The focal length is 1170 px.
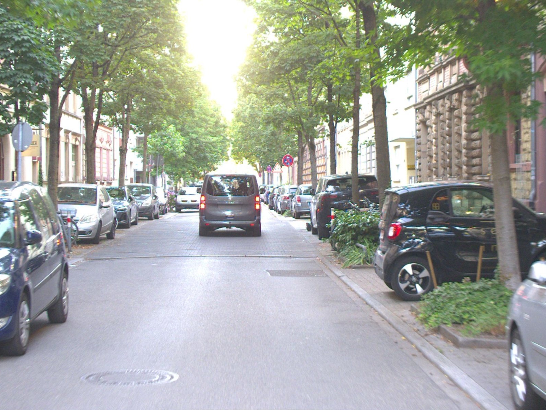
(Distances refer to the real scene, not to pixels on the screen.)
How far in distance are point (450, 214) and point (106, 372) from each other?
6802 mm

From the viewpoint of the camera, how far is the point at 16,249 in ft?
36.2

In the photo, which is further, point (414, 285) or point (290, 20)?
point (290, 20)

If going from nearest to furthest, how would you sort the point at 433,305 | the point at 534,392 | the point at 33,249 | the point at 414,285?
the point at 534,392
the point at 33,249
the point at 433,305
the point at 414,285

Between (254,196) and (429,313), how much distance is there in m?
21.2

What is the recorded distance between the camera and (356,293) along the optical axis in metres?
17.4

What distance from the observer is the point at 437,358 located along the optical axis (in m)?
10.8

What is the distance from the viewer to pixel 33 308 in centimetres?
1073

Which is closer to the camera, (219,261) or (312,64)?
(219,261)

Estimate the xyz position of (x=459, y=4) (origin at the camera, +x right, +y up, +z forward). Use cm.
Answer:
(175, 186, 1097)

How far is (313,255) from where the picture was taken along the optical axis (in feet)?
88.0

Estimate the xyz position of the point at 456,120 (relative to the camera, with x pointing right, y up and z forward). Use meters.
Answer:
(5.70, 2.60, 36.41)

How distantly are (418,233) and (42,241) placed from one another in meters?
5.66

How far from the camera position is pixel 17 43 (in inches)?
927

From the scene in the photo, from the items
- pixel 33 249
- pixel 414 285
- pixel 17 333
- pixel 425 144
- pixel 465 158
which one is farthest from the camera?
pixel 425 144

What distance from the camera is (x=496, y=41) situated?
11.4 metres

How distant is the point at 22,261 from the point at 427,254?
653cm

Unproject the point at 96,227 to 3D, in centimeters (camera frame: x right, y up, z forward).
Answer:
(-470, -58, 3101)

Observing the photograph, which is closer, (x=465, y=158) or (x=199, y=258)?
(x=199, y=258)

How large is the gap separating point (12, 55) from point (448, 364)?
15.4m

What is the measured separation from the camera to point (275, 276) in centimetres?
2046

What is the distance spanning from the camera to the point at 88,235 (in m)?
29.8

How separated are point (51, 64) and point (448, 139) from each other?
1713 centimetres
